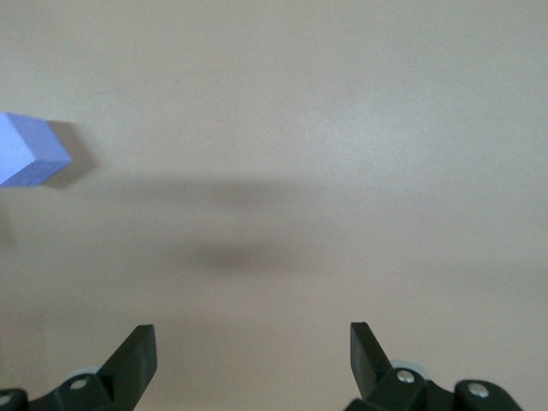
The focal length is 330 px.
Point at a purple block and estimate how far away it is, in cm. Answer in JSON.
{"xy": [32, 154], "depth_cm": 36.4}
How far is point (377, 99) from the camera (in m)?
0.377
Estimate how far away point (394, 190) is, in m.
0.389
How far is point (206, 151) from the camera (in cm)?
40.4
